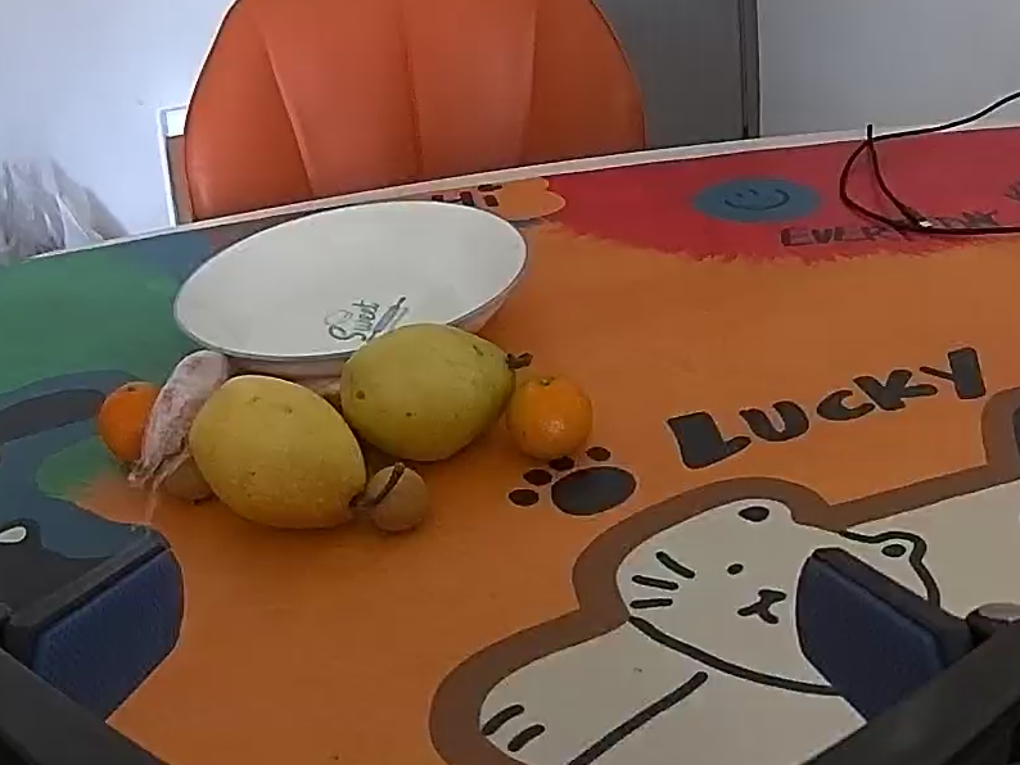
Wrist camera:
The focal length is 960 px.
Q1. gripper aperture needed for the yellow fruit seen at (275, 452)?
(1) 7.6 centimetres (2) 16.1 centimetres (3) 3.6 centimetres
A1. 1

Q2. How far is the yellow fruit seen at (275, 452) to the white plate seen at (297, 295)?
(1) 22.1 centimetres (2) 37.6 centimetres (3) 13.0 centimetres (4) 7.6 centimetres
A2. 1

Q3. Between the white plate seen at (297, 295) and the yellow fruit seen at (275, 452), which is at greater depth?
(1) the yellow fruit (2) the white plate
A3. 2

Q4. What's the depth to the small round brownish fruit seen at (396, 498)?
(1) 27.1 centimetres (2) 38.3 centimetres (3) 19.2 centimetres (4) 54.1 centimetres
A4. 2

